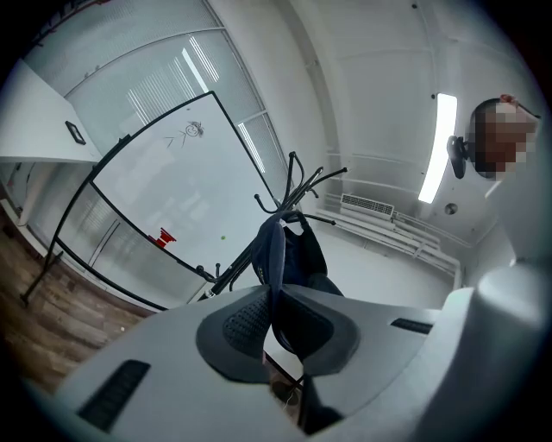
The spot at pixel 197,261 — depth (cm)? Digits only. 82.7
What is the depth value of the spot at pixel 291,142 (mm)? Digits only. 1636
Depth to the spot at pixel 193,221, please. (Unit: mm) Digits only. 756
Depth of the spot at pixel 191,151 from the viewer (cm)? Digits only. 64.7
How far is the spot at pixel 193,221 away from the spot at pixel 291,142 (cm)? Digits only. 158.8
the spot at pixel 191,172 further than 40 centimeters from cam Yes
